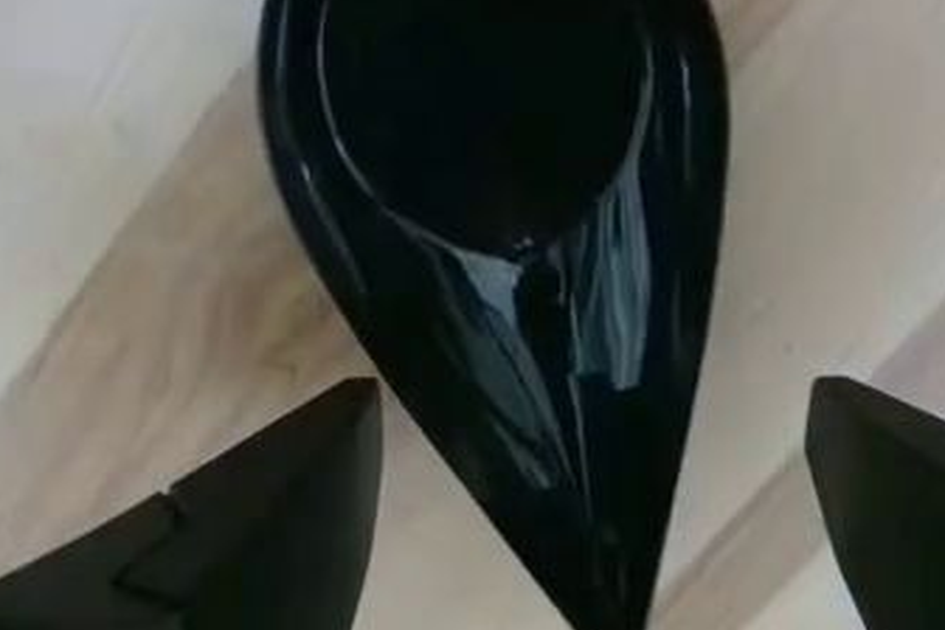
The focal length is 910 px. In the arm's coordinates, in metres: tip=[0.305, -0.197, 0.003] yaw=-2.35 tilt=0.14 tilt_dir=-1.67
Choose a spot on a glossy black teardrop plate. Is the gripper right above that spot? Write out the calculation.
Glossy black teardrop plate: at (485, 63)
Where the gripper would land: (602, 426)
Gap right in the image ≈ -0.013 m
Gap up in the image ≈ 0.043 m
Image right, in the arm's axes = (cos(yaw), sin(yaw)) = (cos(-2.35), sin(-2.35)) = (-0.703, -0.711)
Image up, in the arm's axes = (-sin(yaw), cos(yaw)) = (0.711, -0.703)
Move = gap right × image right + gap up × image up = -0.013 × (-0.703, -0.711) + 0.043 × (0.711, -0.703) = (0.040, -0.021) m
New position = tip + move = (0.305, -0.197) + (0.040, -0.021) = (0.345, -0.218) m
Distance to move = √(0.040² + (-0.021)²) = 0.045 m
Lined up (within 0.02 m)? 0.045 ≥ 0.02, so no
